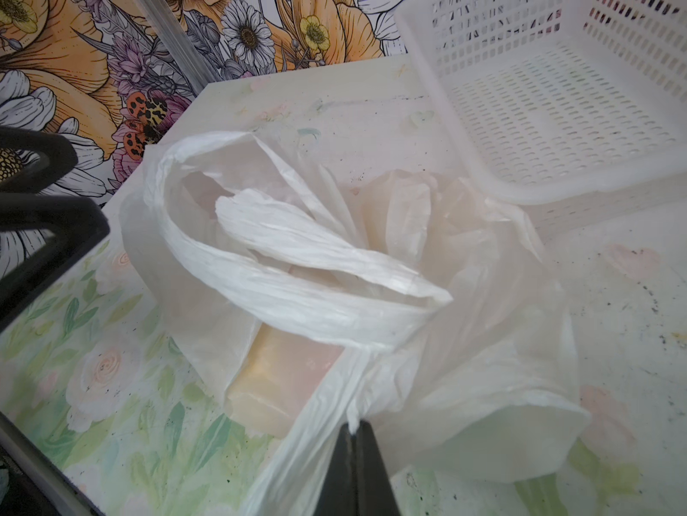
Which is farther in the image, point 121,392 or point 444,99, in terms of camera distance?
point 121,392

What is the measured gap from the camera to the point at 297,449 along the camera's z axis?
9.5 centimetres

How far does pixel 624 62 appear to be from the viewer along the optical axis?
0.33m

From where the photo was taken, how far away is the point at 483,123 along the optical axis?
0.36 metres

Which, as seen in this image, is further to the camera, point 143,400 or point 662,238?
point 143,400

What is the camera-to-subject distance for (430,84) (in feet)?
0.89

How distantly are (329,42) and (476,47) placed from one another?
31.9 centimetres

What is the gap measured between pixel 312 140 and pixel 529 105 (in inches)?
12.01

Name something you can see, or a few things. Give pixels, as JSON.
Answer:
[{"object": "basket", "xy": [621, 189]}, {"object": "bag", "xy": [464, 357]}]

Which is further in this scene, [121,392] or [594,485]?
[121,392]

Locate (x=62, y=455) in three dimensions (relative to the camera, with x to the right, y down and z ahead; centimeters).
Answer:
(-31.3, 20.6, 32.3)

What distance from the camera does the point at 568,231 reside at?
262mm

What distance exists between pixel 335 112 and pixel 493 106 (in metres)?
0.25

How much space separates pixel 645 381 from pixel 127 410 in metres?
0.48

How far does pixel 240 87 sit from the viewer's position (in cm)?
68.9

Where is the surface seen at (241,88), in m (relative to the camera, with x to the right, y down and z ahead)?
(-0.230, -0.356, 0.683)

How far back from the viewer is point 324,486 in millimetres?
65

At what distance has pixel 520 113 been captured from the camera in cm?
35.0
